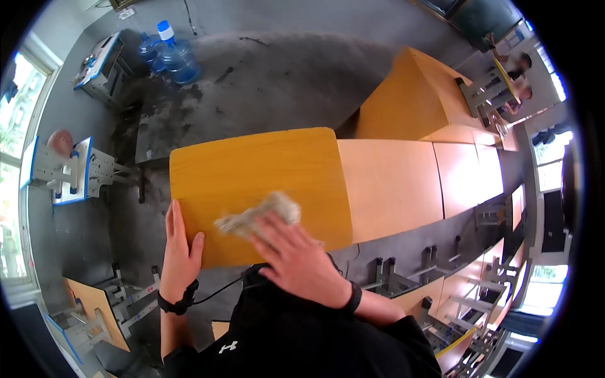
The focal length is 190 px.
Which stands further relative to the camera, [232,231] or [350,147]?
[350,147]

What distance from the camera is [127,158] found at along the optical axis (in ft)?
4.49

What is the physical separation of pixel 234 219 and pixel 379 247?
147.6 centimetres

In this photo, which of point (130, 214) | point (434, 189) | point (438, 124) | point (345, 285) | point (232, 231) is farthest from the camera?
point (130, 214)

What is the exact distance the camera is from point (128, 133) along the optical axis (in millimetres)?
1369

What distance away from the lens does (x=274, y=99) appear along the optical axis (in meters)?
1.33

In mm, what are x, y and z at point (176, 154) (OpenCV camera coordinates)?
(-208, -64, 337)

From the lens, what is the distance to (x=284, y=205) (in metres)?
0.31

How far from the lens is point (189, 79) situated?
126.8 cm

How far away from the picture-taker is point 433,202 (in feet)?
2.68

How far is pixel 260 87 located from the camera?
1.32 metres

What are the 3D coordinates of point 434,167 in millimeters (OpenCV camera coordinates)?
(854, -110, 839)

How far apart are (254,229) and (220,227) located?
61mm

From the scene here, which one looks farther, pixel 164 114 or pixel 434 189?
pixel 164 114

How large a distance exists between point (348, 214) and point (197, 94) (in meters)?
1.46

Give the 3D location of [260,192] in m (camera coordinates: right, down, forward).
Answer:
(-0.038, 0.010, 0.339)

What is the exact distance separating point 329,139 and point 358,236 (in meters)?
0.58

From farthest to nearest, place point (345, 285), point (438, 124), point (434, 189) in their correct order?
point (434, 189)
point (438, 124)
point (345, 285)

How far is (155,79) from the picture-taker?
1281 millimetres

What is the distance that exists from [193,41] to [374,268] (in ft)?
8.44

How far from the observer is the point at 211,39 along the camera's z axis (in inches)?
53.13

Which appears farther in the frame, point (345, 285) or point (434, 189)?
point (434, 189)

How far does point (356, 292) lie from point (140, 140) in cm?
165.9
